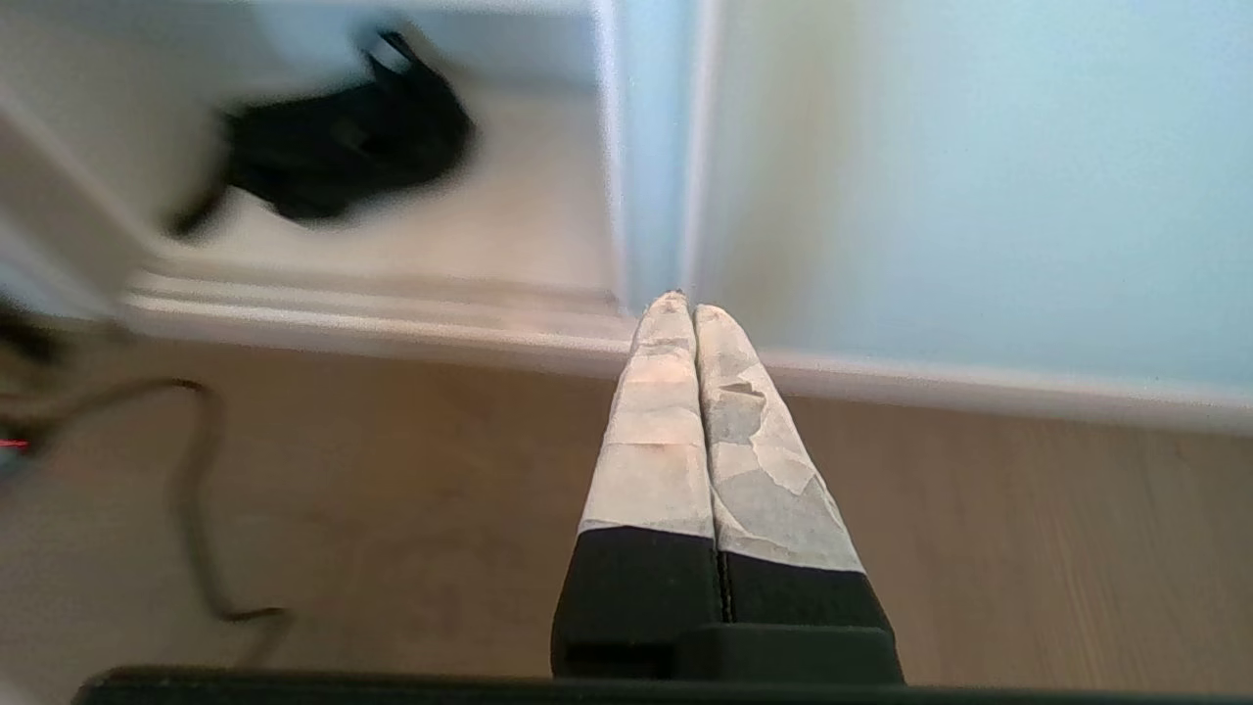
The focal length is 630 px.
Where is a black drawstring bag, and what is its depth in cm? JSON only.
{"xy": [337, 148], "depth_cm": 100.6}
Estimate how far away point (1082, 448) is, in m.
0.92
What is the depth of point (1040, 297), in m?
0.74
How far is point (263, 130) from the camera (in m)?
1.01
